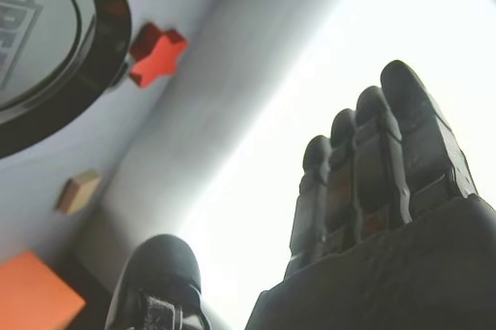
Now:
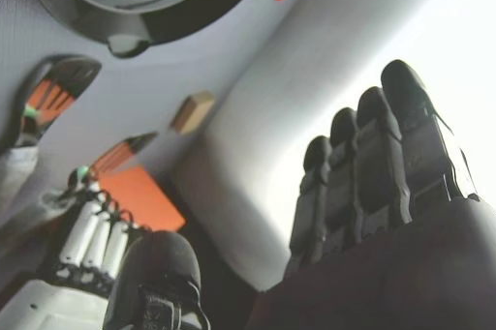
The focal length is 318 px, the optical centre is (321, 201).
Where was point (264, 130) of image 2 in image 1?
[162, 196]
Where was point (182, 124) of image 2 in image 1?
[68, 204]
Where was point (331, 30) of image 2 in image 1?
[210, 103]
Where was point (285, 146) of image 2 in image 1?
[185, 210]
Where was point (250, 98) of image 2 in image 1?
[142, 168]
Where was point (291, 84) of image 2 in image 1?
[180, 153]
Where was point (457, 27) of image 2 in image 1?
[318, 96]
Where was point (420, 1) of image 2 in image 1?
[283, 76]
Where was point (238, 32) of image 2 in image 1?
[111, 116]
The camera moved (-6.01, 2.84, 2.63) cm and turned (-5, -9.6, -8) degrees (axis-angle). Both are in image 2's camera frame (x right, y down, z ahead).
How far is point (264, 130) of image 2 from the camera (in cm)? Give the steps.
In image 1: (162, 196)
Lens distortion: small
Without the rotation = (162, 196) rotated by (5, 9.6, 8) degrees = (227, 152)
Parallax in x = 227 - 264 = -37 px
Pixels from centre = 227 - 321 = -94 px
Depth = (focal length · move right - pixels from centre · move ahead) / parallax = (318 · (-6.01) - (-94) · 2.63) / (-37) = (-1911.18 - (-247.22)) / (-37) = -1663.96 / (-37) = 45.0 cm
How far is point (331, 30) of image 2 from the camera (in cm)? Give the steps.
In image 1: (210, 103)
Lens distortion: small
Without the rotation = (210, 103) rotated by (5, 9.6, 8) degrees = (281, 65)
Parallax in x = 281 - 331 = -50 px
Pixels from centre = 281 - 321 = -40 px
Depth = (focal length · move right - pixels from centre · move ahead) / parallax = (318 · (-6.01) - (-40) · 2.63) / (-50) = (-1911.18 - (-105.2)) / (-50) = -1805.98 / (-50) = 36.1 cm
